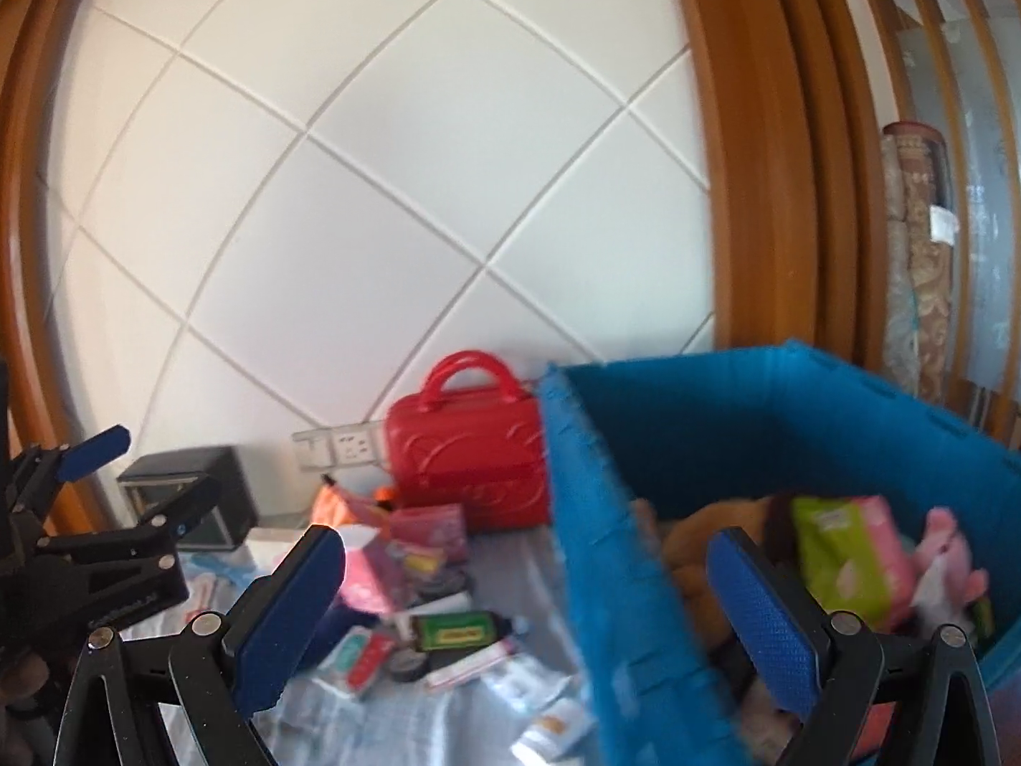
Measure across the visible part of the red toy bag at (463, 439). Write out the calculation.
True size ≈ 28.6 cm
Endpoints: (455, 354), (473, 530)
Size in the image = √((473 − 455)² + (530 − 354)²) = 177 px
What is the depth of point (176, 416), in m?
0.698
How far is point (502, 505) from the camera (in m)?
0.693
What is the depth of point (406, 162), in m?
0.658
